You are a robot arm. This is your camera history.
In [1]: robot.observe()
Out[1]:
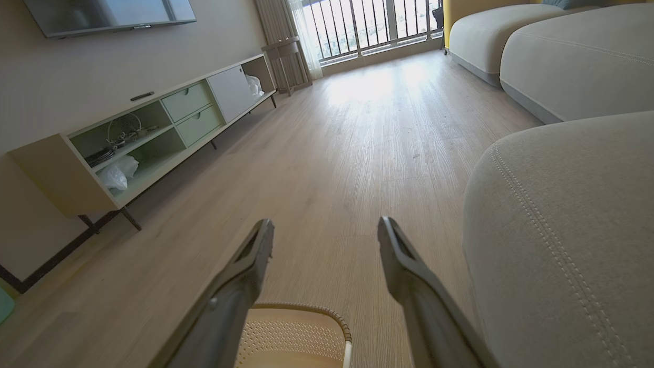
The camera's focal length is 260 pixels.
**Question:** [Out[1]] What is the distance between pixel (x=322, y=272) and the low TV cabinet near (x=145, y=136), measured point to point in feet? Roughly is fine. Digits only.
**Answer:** 4

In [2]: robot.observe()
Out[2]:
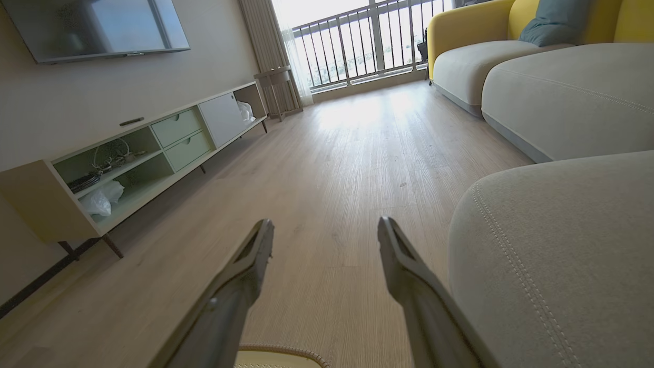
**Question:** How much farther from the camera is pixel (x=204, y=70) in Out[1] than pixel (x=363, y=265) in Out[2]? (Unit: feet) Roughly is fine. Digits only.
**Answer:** 4

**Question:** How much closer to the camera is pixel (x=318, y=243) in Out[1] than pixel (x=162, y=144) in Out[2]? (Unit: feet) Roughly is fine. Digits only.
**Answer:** 2

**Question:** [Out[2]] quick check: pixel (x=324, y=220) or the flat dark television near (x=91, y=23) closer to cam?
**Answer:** pixel (x=324, y=220)

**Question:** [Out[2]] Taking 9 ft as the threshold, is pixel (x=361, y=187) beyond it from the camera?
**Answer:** no

